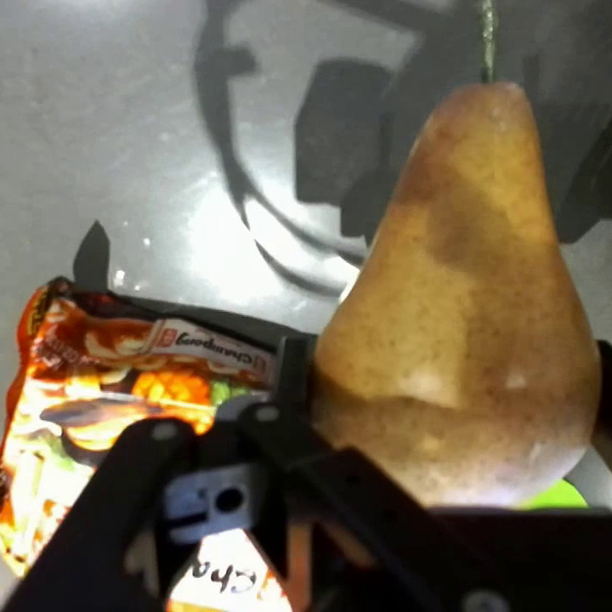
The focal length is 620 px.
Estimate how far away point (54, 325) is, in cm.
21.9
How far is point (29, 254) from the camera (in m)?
0.248
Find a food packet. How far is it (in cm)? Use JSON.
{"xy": [125, 364], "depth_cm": 22.3}
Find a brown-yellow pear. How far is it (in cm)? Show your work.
Position in the image: (457, 359)
Opposite edges: (373, 247), (598, 357)
Size in pixels = √((598 − 373)² + (357 − 247)²) = 250 px
Real size ≈ 5.7 cm
Depth = focal length × real size / size in pixels = 620 × 5.7 / 250 = 14.1 cm
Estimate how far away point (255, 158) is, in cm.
23.1
